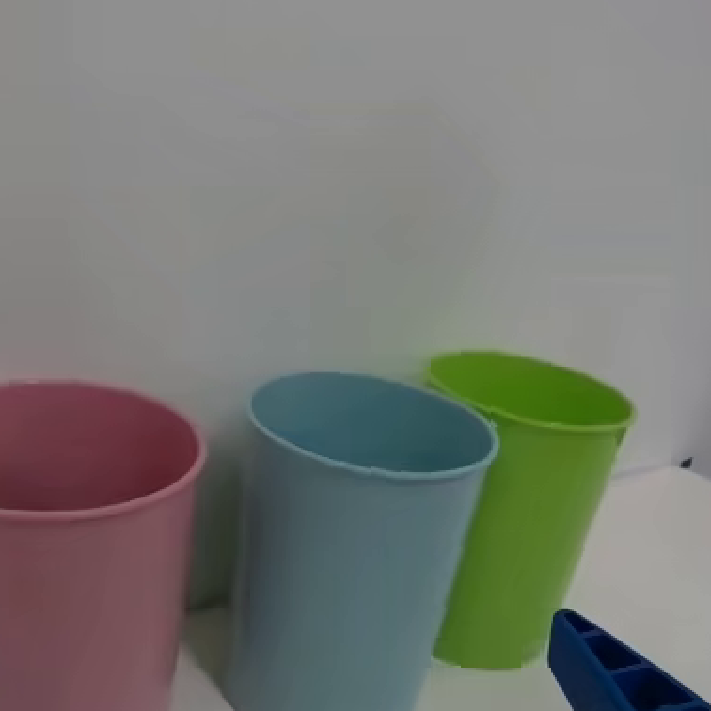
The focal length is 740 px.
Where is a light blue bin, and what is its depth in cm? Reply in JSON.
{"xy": [354, 525], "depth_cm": 42.5}
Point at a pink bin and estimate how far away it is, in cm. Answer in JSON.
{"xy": [78, 553], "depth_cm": 34.3}
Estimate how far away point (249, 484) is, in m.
0.467
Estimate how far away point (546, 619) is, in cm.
60.1
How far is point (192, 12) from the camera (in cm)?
42.9
